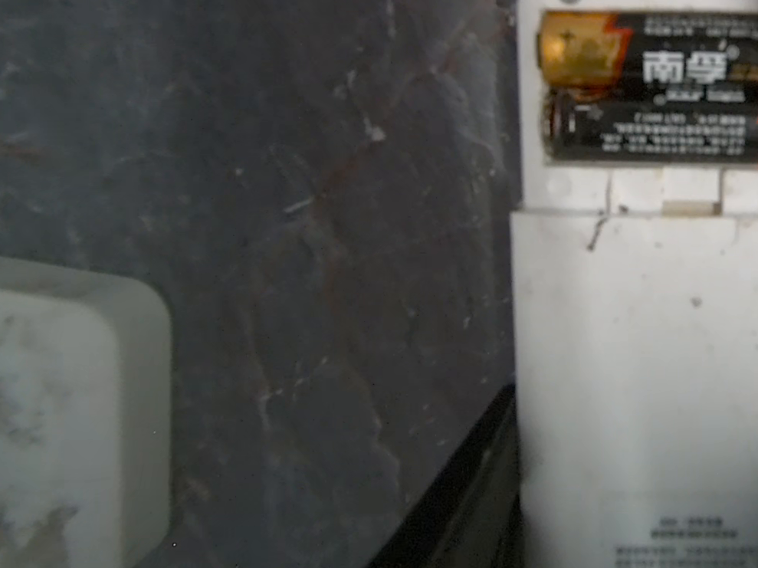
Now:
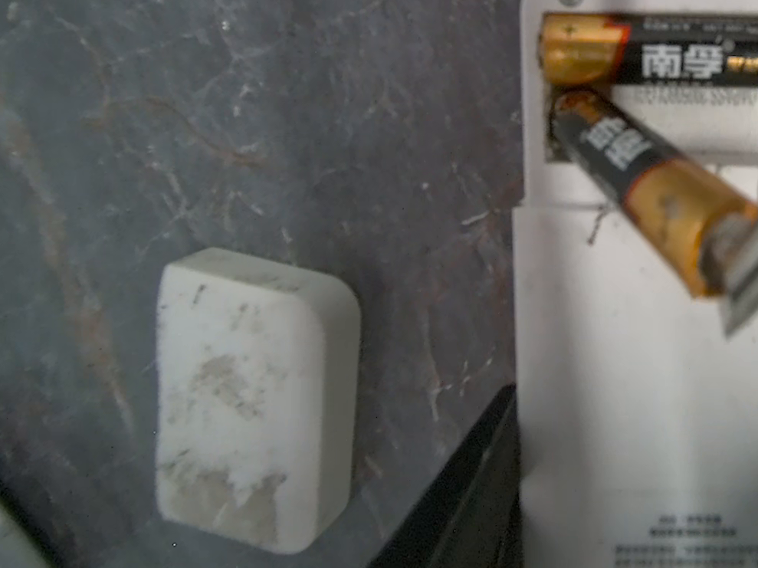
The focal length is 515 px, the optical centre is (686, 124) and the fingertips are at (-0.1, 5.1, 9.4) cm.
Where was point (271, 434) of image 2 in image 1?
[55, 462]
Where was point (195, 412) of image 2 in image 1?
out of view
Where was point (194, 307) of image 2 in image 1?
out of view
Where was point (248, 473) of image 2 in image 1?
[29, 509]
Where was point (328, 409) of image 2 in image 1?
[129, 428]
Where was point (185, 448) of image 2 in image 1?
out of view
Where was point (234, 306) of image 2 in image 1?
out of view
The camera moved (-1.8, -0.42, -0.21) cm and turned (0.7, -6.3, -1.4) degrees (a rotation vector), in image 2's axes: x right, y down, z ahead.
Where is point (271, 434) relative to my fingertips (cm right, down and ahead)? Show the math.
In image 1: (55, 462)
Lens distortion: small
Corrected for the turn = (55, 462) rotated by (-0.7, 6.3, 1.4) degrees = (170, 418)
Disparity in x = 170 - 271 = -101 px
Pixels from centre = 170 - 686 = -516 px
Depth = (focal length * move right - pixels from centre * move ahead) / disparity = (515 * (-1.8) - (-516) * (-0.21)) / (-101) = (-927 - 108.36) / (-101) = -1035.36 / (-101) = 10.3 cm
Right of the camera: about -8.3 cm
Down from the camera: about 5.8 cm
Offset = (right, down, depth) - fingertips = (-8.3, 5.8, 10.3) - (-0.1, 5.1, 9.4) = (-8.2, 0.7, 0.9) cm
Would the fingertips close on that exact spot? no
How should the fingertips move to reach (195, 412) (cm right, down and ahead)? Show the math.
In image 1: out of view, so can't triangulate
Depth: about 10.6 cm
Right of the camera: about -10.2 cm
Down from the camera: about 5.6 cm
Offset = (right, down, depth) - fingertips = (-10.2, 5.6, 10.6) - (-0.1, 5.1, 9.4) = (-10.1, 0.5, 1.2) cm
Would the fingertips close on that exact spot? no
